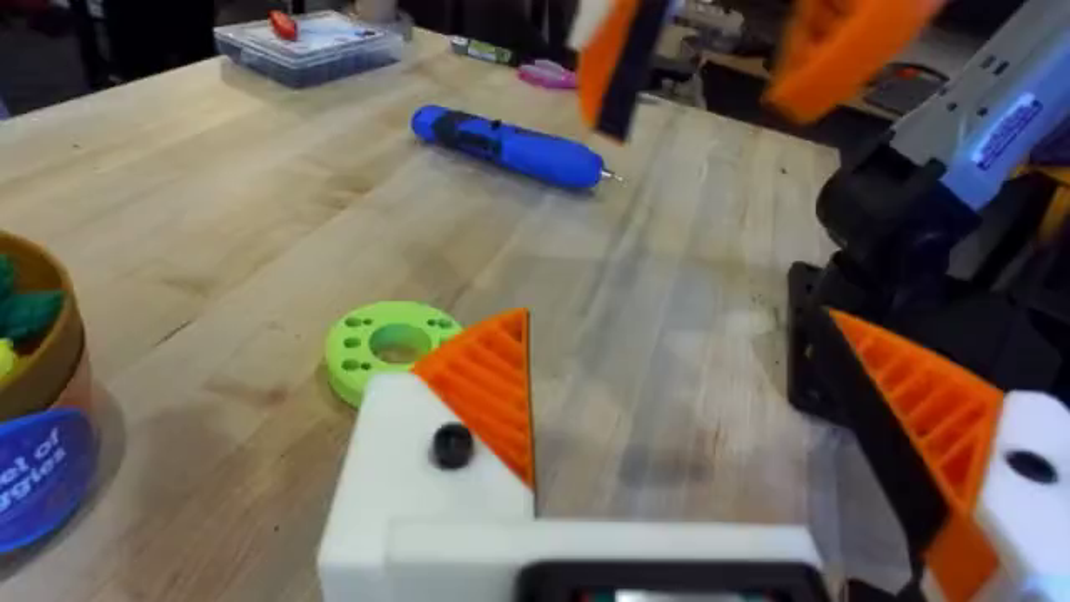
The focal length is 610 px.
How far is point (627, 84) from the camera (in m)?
0.275
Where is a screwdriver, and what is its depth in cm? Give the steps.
Position in the image: (510, 146)
Edges: (414, 114), (603, 177)
Span in pixels = sqrt((603 - 414)**2 + (177 - 114)**2) = 199 px
Physical span ~ 20.8 cm
Distance from the camera = focal length * physical span / span in pixels = 610 * 20.8 / 199 = 63.8 cm
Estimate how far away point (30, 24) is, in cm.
293.0
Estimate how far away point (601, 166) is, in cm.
61.0
